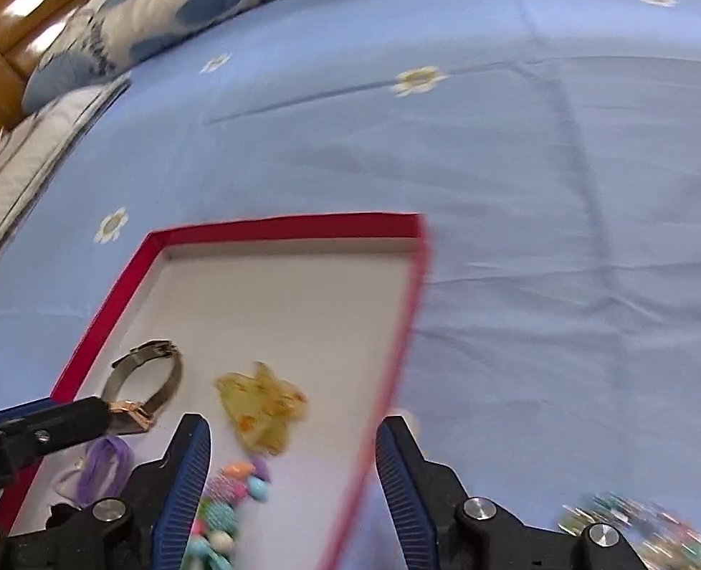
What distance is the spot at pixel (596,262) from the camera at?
20.6 cm.
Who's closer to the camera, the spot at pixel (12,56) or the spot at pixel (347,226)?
The spot at pixel (347,226).
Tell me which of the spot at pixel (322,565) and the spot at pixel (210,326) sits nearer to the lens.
The spot at pixel (322,565).
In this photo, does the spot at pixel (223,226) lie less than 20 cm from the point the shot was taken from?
No.
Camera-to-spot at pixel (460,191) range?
26.6 cm.
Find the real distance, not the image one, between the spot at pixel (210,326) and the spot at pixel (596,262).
22.9 cm.
